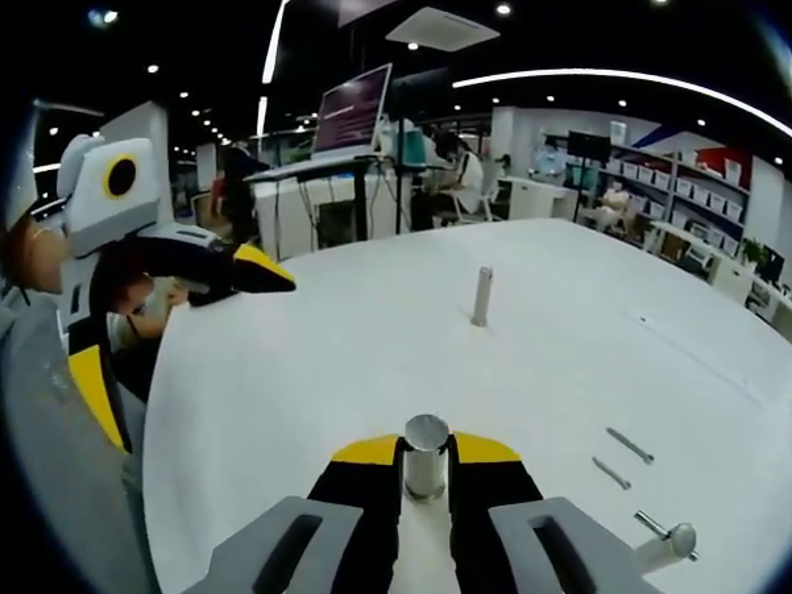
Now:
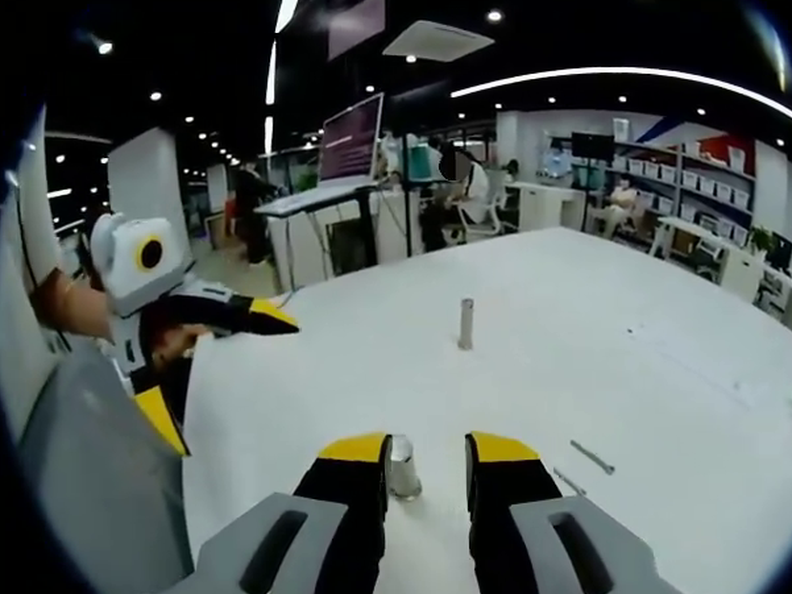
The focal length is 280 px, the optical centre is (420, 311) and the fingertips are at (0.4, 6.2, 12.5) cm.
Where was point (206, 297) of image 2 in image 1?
[181, 240]
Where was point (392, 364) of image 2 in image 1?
[396, 338]
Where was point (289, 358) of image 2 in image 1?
[277, 325]
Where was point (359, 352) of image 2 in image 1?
[357, 323]
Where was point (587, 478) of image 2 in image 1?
[627, 468]
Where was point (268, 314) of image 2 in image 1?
[256, 263]
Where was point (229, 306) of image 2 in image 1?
[210, 251]
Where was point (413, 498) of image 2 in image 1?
[434, 498]
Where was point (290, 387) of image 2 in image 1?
[276, 360]
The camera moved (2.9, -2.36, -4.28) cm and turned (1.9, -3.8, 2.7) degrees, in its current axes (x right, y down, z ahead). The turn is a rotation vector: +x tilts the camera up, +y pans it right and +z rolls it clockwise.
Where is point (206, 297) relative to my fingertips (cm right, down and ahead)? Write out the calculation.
Same point in image 1: (181, 240)
Lens distortion: too large to triangulate
Estimated depth ≈ 18.7 cm
Right of the camera ≈ -18.3 cm
Down from the camera ≈ -1.2 cm
Offset = (right, down, depth) - fingertips = (-18.3, -1.2, 18.7) - (0.4, 6.2, 12.5) = (-18.7, -7.4, 6.2) cm
Between the fingers? no
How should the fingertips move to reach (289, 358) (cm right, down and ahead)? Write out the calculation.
Same point in image 1: (277, 325)
Lens distortion: too large to triangulate
Estimated depth ≈ 32.9 cm
Right of the camera ≈ -16.9 cm
Down from the camera ≈ 6.1 cm
Offset = (right, down, depth) - fingertips = (-16.9, 6.1, 32.9) - (0.4, 6.2, 12.5) = (-17.3, -0.1, 20.4) cm
Between the fingers? no
